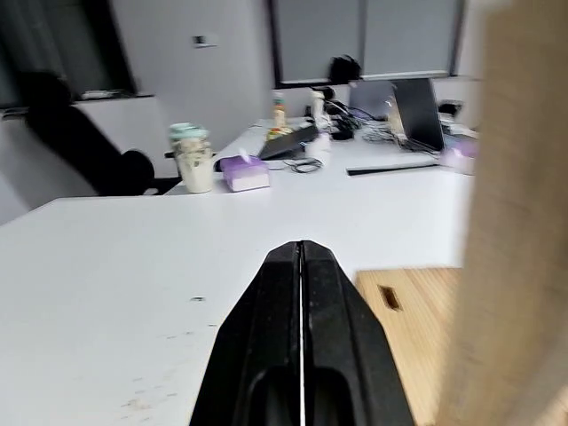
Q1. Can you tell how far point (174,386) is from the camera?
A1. About 22.4 centimeters.

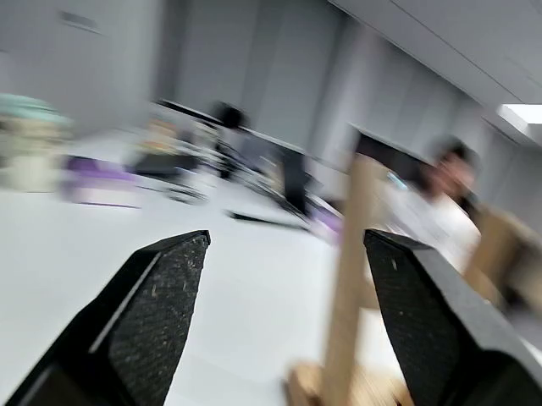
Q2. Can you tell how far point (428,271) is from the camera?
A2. About 6.2 centimeters.

